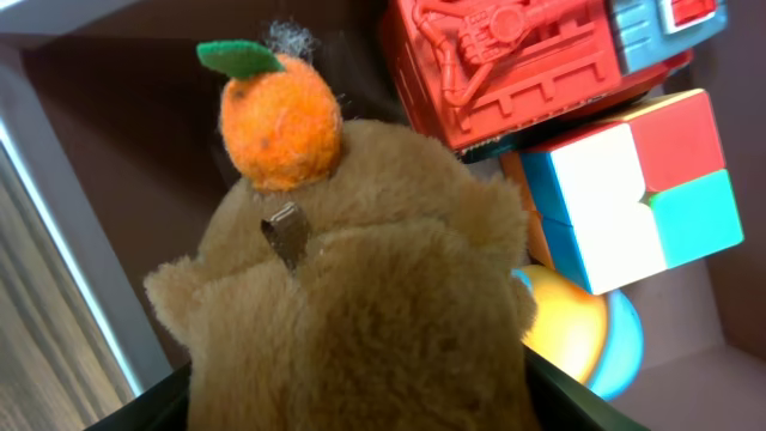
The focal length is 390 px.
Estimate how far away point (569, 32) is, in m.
0.090
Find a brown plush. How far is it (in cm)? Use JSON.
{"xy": [363, 343], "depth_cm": 6.2}
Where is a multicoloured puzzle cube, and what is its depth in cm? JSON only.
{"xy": [628, 196], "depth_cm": 11.6}
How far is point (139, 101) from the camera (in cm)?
11.6
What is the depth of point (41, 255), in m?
0.172
